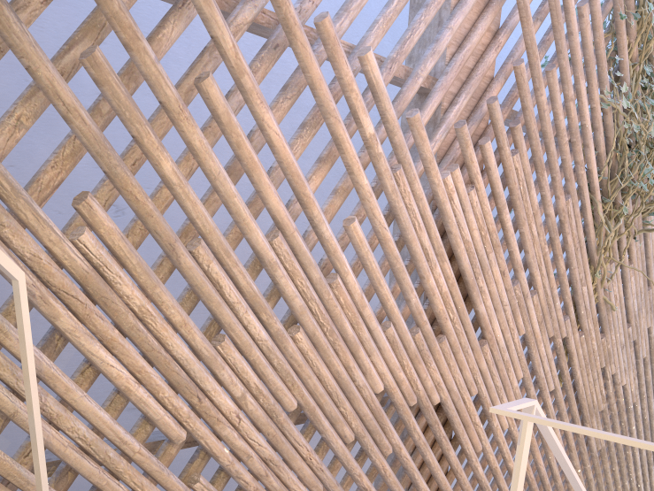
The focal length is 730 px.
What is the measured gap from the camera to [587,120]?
265 cm

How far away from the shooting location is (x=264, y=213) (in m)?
3.63

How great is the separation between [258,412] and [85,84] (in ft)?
6.18

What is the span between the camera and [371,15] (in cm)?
404

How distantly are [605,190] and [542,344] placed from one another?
0.63 metres

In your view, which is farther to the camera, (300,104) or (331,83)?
(300,104)

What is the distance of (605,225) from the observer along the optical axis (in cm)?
290

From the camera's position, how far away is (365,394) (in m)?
1.82

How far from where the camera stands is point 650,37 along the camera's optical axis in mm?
2980

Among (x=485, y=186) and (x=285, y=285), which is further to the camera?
(x=485, y=186)

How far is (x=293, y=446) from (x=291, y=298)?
32 centimetres

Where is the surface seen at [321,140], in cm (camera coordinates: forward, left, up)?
(386, 2, 44)

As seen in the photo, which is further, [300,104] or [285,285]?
[300,104]

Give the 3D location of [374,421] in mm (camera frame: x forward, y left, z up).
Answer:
(1856, -117, -417)

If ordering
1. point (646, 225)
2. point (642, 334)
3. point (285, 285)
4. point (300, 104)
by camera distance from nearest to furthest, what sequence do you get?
point (285, 285)
point (646, 225)
point (642, 334)
point (300, 104)

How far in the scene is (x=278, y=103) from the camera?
1659mm

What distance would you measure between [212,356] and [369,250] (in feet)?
1.68

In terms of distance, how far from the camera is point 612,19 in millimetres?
2881

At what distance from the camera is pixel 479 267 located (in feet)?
7.20

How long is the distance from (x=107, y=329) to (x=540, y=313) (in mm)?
1681

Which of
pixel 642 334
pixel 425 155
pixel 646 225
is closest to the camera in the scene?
pixel 425 155

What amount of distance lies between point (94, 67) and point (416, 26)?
0.93m

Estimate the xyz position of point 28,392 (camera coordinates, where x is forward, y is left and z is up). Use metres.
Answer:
(1.13, 0.45, -0.21)
